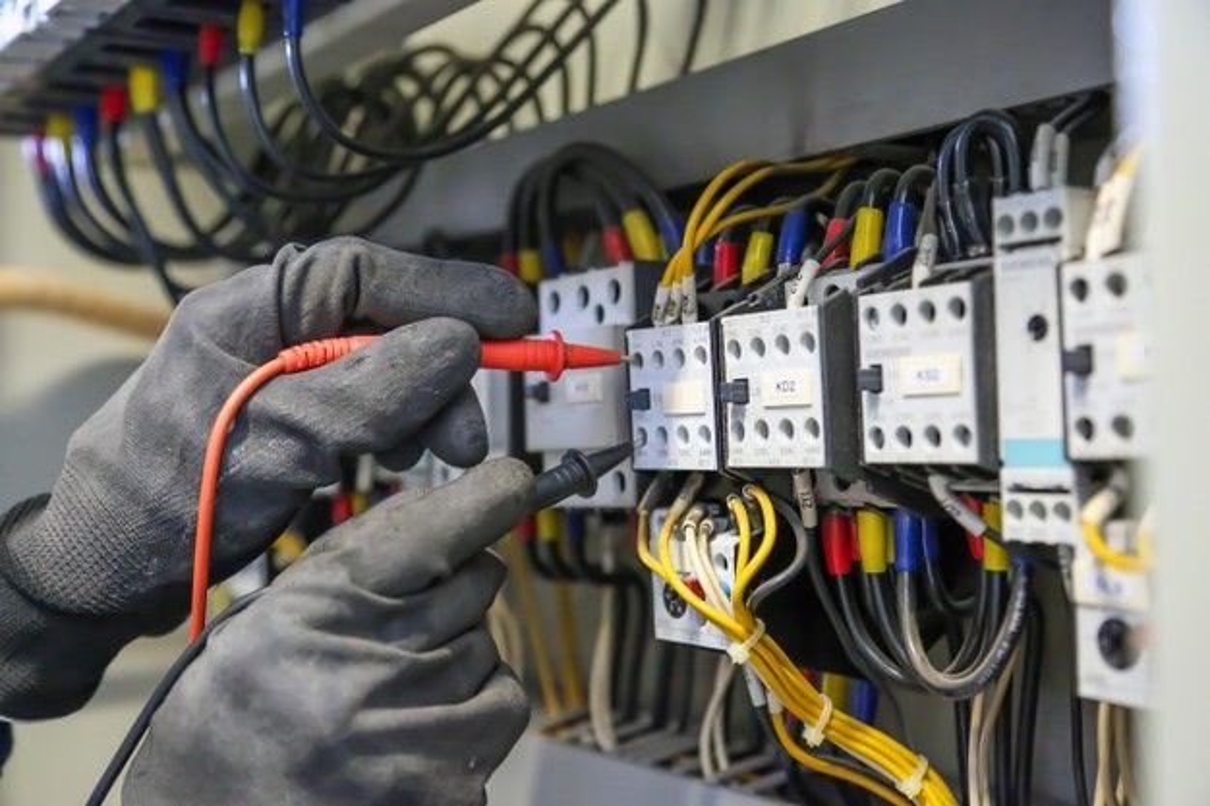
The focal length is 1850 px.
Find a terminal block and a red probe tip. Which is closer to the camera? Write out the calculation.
Terminal block: at (1035, 362), depth ≈ 50.9 cm
Red probe tip: at (546, 356), depth ≈ 59.1 cm
Compare the depths: 50.9 < 59.1
Closer to the camera: terminal block
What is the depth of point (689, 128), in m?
0.683
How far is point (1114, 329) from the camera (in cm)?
49.1
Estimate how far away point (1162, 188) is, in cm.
42.6
